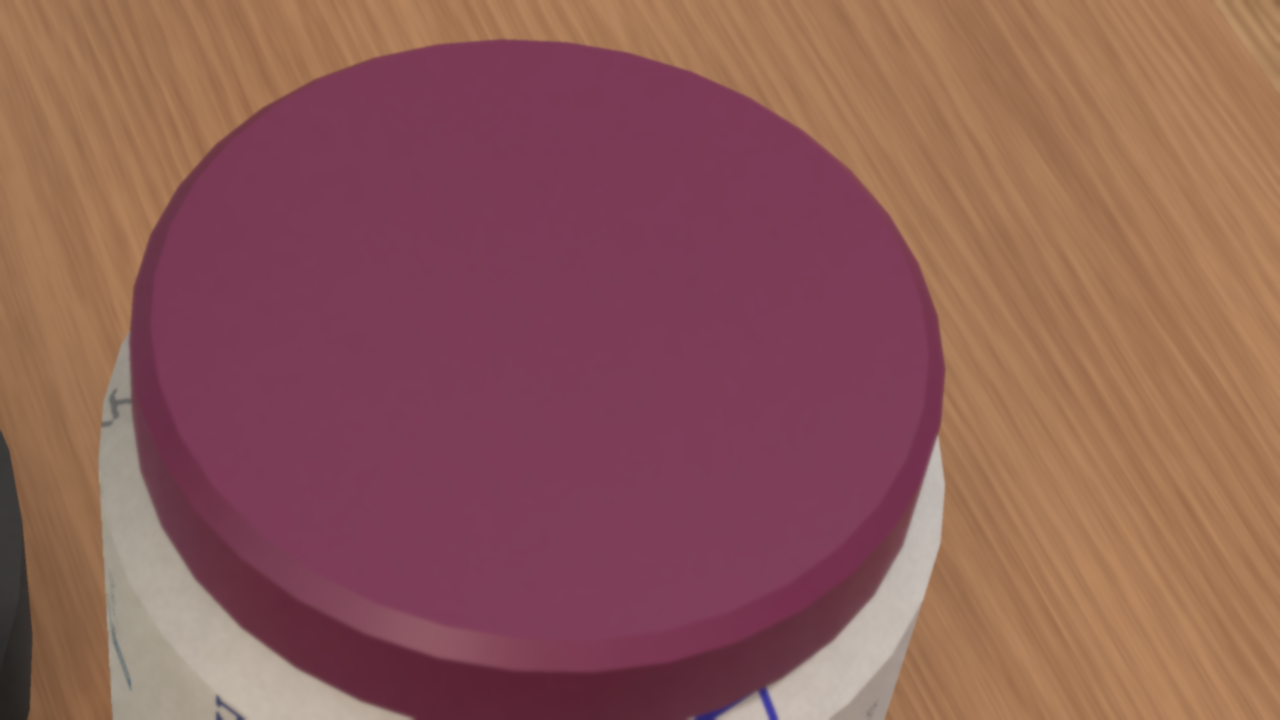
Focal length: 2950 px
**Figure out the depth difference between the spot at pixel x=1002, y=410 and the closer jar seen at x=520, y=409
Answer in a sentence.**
The distance from the camera to the spot at pixel x=1002, y=410 exceeds that to the jar seen at x=520, y=409 by 18.9 centimeters.

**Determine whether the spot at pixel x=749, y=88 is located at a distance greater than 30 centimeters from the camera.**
yep

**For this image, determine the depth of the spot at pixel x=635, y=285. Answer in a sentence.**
The image puts the spot at pixel x=635, y=285 at a depth of 28.3 centimeters.

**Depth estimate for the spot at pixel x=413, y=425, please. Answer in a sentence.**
The z-distance from the camera to the spot at pixel x=413, y=425 is 26.9 centimeters.

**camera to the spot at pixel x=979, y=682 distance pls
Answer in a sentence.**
The image puts the spot at pixel x=979, y=682 at a depth of 42.8 centimeters.

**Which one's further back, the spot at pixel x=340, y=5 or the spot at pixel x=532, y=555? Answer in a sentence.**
Out of the spot at pixel x=340, y=5 and the spot at pixel x=532, y=555, the one further from the camera is the spot at pixel x=340, y=5.

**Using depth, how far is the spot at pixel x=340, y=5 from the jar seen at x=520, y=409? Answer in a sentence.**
The real-world distance between the spot at pixel x=340, y=5 and the jar seen at x=520, y=409 is approximately 24.2 centimeters.

